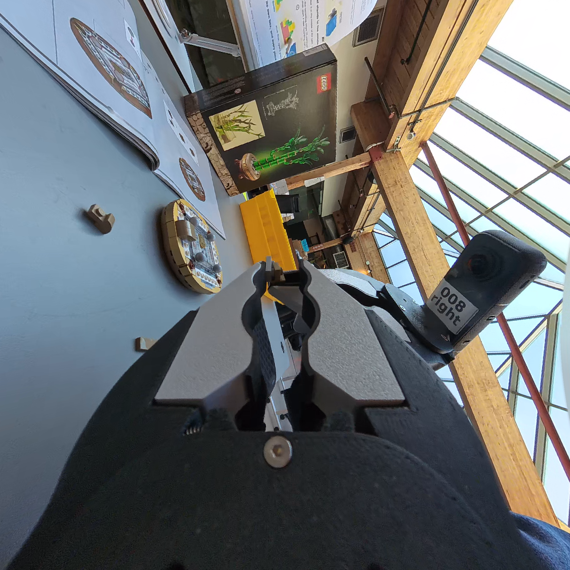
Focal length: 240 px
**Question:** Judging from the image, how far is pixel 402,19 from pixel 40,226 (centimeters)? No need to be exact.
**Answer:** 578 centimeters.

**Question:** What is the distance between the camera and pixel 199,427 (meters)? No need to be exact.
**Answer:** 0.06 meters.

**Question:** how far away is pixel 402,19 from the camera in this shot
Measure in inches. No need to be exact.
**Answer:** 146 inches.

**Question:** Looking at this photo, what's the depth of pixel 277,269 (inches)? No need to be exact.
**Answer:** 6 inches.

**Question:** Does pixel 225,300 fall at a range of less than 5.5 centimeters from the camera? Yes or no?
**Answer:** No.

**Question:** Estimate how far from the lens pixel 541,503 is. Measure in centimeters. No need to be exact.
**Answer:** 353 centimeters.

